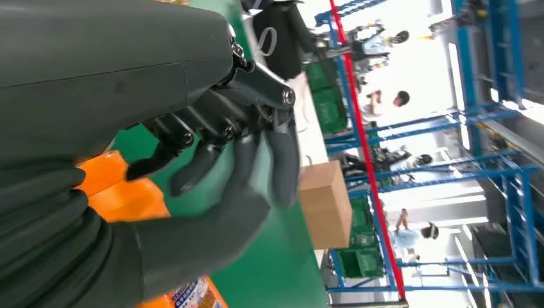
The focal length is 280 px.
In camera coordinates, the spot at x=289, y=24 has a depth of 755 mm.
